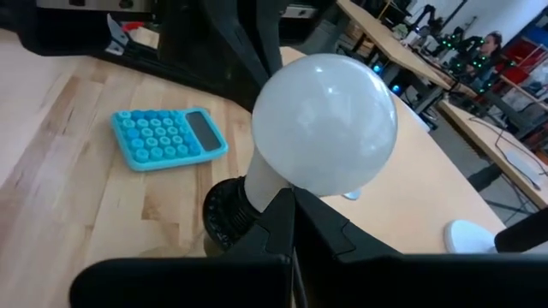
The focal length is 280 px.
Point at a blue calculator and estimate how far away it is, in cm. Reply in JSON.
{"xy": [168, 138], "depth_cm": 41.5}
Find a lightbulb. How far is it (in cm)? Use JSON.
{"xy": [324, 120], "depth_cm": 10.5}
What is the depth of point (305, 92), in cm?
10.7
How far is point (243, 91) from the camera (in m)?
0.148
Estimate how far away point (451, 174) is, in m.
1.004
